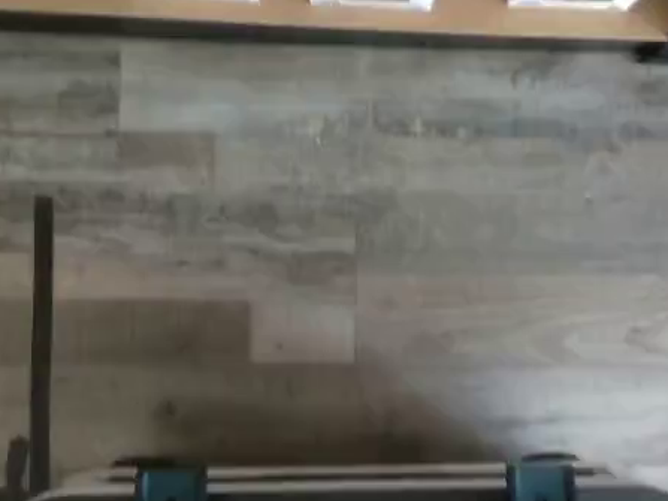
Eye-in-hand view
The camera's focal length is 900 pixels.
Tell me how far into the scene pixel [5, 198] sits, measured from the camera.
94.5cm.

Let me check the distance from pixel [5, 198] to pixel [641, 423].
69.3cm.

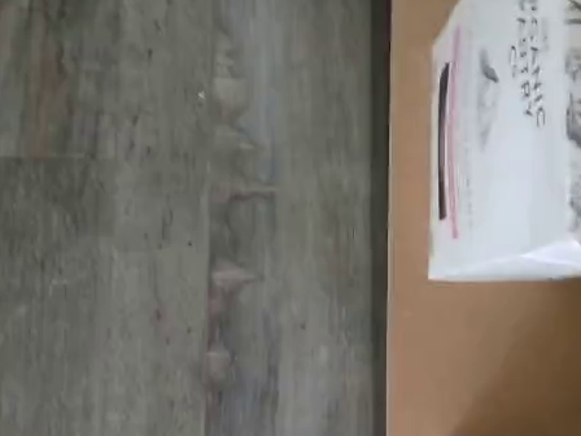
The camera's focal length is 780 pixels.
Tell me how far into the scene pixel [419, 55] sits, measured from the camera.
39.6cm.

Let me check the distance from pixel [480, 149] to pixel [505, 125].
3.1cm.

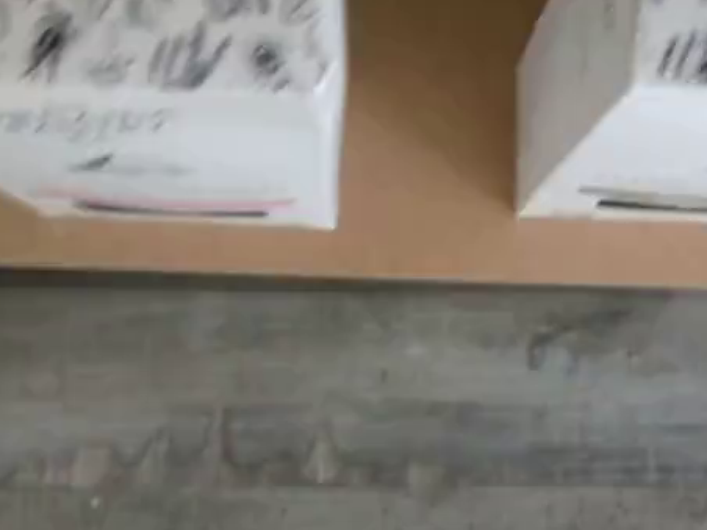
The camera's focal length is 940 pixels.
Tell me how far into the scene pixel [676, 446] sits, measured from the camera.
45.2cm.

Let me check the distance from pixel [371, 465] to pixel [430, 454].
2.9cm.

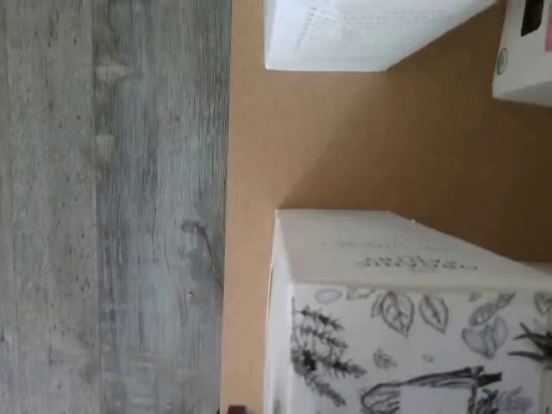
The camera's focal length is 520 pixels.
Tell me how far into the scene pixel [429, 272] sits, measured from the camera.
12.2cm.

Let me check the distance from pixel [185, 20] to pixel [81, 279].
18.9cm.

